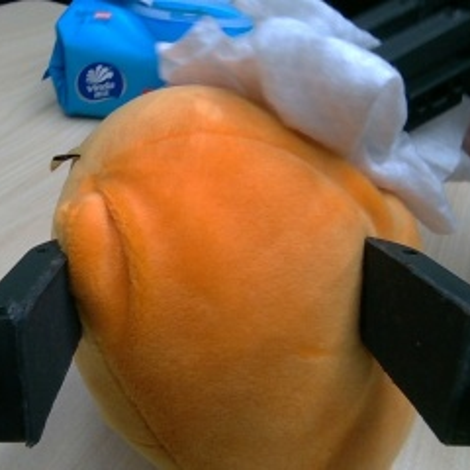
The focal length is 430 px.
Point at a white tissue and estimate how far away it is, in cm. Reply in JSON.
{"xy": [302, 65], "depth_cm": 9.1}
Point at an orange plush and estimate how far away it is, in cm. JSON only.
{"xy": [218, 218], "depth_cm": 8.1}
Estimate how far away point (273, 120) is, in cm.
10.2
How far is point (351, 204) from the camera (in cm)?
9.1
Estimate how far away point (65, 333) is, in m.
0.085
